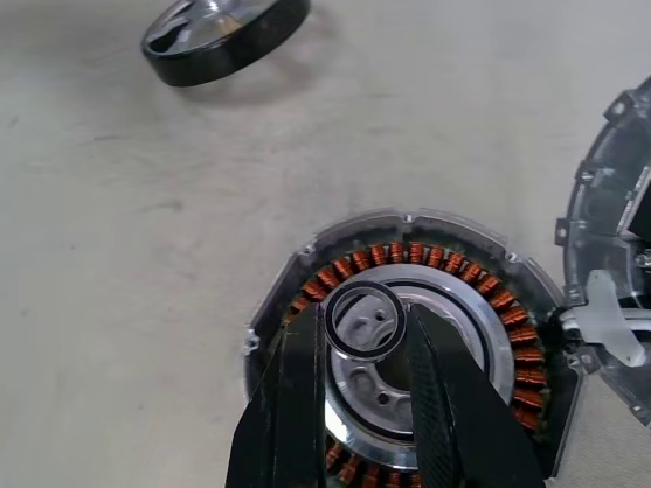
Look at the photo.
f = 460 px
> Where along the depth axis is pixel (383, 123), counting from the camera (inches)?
Roughly 7.8 in.
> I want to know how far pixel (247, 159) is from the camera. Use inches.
Roughly 7.7 in.
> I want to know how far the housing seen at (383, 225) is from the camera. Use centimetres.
Roughly 14.5 cm.
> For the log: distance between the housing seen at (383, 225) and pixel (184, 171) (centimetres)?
Roughly 9.7 cm.
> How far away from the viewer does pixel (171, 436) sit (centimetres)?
Roughly 14.4 cm.
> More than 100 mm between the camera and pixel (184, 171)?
Yes.
